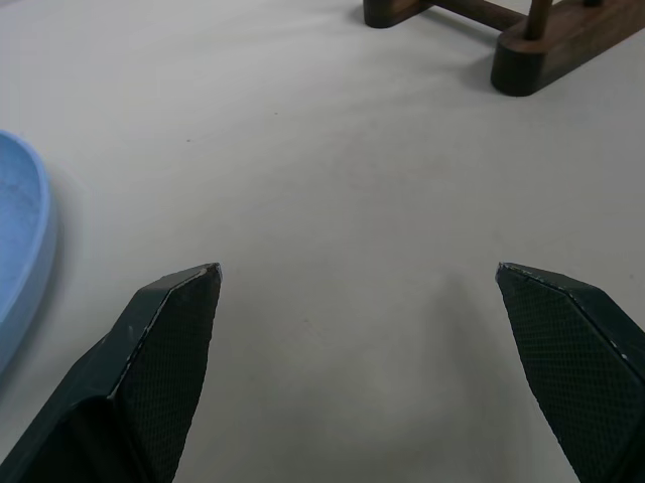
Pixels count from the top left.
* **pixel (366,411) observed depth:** 4.1 in
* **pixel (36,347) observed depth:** 5.2 in
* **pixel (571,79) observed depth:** 7.2 in
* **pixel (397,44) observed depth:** 8.7 in
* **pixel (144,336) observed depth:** 2.5 in
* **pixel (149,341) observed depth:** 2.5 in
